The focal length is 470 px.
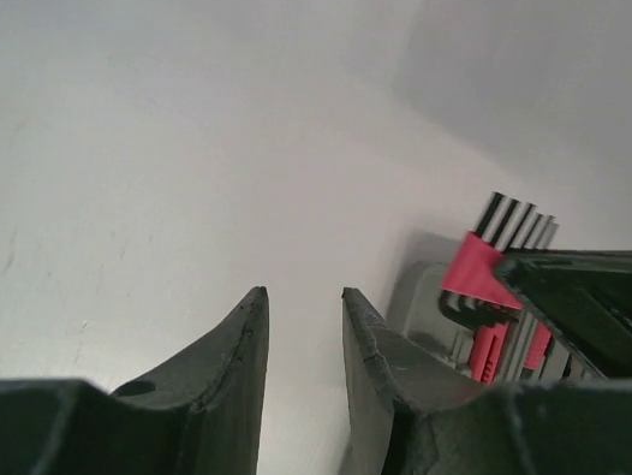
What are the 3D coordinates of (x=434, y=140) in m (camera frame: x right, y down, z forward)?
(0.079, -0.065, 0.313)

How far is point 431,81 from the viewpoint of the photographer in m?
0.302

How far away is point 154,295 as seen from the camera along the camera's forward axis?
9.78 inches

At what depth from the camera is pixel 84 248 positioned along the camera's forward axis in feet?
0.748

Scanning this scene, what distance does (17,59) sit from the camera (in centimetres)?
20.0

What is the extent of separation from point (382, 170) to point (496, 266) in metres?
0.115

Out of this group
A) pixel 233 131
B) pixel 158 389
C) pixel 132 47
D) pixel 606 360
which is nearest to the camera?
pixel 158 389

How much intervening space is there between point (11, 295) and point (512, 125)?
0.333m

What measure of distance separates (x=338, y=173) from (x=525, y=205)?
0.114m

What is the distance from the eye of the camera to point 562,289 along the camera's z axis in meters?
0.196

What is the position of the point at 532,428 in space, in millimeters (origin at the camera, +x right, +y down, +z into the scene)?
(15, 13, 32)

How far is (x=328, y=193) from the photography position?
11.19 inches

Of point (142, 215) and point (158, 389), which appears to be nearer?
point (158, 389)

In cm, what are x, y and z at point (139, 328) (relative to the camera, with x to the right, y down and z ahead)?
(-9.4, 4.9, 24.9)

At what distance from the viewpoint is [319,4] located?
257 mm

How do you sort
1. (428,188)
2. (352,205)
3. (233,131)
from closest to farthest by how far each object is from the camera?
(233,131) → (352,205) → (428,188)

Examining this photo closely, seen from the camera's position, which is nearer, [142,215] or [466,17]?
[142,215]

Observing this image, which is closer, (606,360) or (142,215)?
(606,360)

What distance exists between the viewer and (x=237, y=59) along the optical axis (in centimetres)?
24.3

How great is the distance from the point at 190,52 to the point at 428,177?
0.559 feet

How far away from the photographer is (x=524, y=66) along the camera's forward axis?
0.336m

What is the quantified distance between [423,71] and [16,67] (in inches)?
8.78

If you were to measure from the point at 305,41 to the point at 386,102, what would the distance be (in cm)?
6.3
